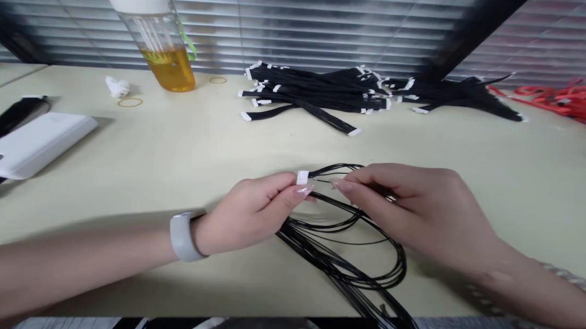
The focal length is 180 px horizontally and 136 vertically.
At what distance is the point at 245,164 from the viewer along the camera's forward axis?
10.26 inches

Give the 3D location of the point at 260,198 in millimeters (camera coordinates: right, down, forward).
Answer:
(-27, 37, 139)

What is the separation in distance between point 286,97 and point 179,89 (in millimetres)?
243

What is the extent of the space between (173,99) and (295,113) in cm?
26.2

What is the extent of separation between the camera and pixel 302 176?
154 mm

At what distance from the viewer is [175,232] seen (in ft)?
0.42

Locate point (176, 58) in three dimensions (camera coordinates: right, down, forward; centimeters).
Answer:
(-23.0, -28.0, 32.5)

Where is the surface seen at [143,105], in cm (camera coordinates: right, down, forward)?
(-30.1, -15.9, 32.1)

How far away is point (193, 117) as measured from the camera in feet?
1.03

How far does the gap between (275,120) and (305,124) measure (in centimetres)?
5.8

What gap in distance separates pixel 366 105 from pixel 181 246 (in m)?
0.45

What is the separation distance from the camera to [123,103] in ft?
1.04

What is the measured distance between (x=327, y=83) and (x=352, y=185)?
36.2 cm

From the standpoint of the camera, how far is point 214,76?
1.475 feet

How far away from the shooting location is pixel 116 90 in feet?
1.03

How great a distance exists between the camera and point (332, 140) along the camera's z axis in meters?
0.32

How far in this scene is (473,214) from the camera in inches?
4.69
